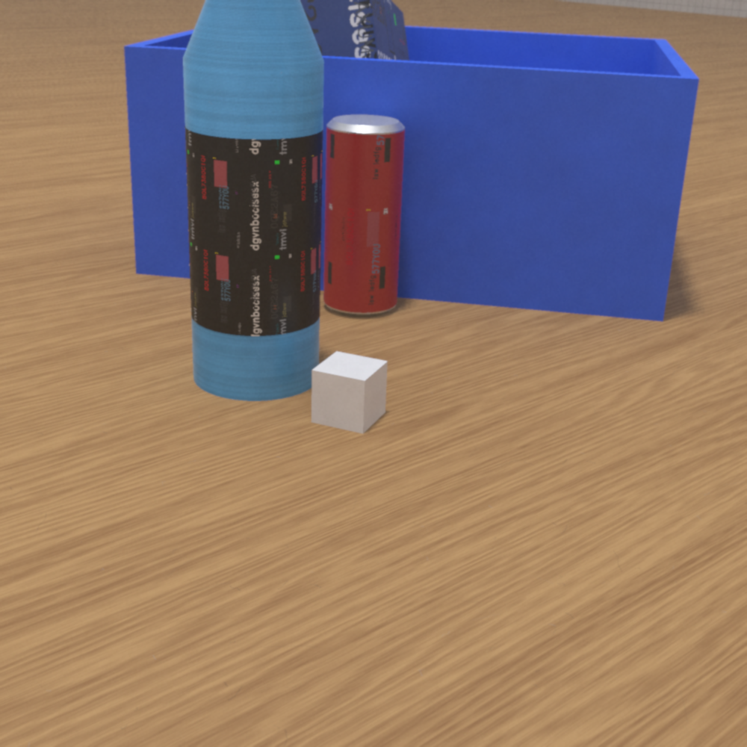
Which is farther from the spot the photo was taken from, the block at column 349, row 391 or the can?
the can
How much jaw opening does the block at column 349, row 391 require? A rough figure will do.
44 millimeters
How far is the can at column 362, row 214 away from the block at column 349, row 391? A rough figure will do.
187 millimeters
